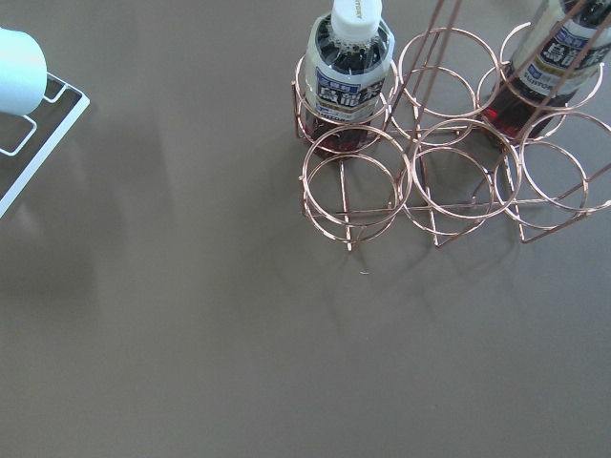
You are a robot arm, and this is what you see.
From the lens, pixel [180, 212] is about 0.462 m away.
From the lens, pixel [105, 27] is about 0.516 m away.
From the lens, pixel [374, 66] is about 0.301 m away.
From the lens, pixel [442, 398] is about 0.417 m away.
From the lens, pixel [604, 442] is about 0.406 m away.
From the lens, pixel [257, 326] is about 0.434 m away.
